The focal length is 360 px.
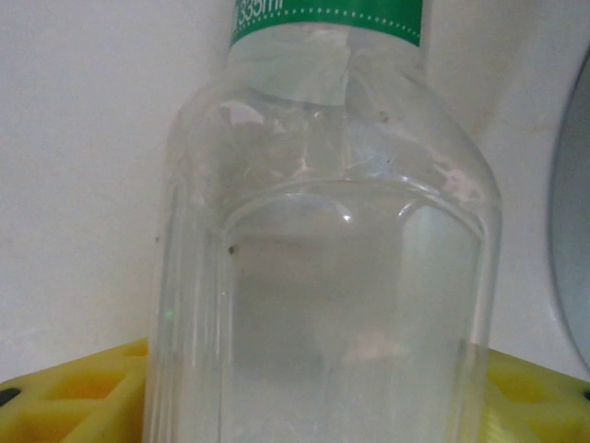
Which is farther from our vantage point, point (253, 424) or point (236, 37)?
point (236, 37)

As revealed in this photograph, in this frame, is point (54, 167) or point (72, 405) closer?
point (72, 405)

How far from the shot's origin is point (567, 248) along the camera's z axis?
0.413 feet

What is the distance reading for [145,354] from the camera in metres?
0.077

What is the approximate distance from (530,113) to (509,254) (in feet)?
0.152

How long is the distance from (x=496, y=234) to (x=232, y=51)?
9.7cm

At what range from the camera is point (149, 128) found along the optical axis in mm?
94

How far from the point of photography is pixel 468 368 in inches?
2.85

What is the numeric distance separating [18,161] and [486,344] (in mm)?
147

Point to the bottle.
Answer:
(323, 277)

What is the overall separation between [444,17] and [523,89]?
35 mm

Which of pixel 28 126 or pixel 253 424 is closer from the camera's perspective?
pixel 253 424

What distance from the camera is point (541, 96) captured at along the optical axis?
0.116 m

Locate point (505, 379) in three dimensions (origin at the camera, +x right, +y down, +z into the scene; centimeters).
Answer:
(4.2, 3.1, 7.1)

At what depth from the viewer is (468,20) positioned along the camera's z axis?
108mm

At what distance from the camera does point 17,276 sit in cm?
9.3

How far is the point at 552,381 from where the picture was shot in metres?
0.067

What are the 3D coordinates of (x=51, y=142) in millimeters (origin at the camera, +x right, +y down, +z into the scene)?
(-61, -20, 90)
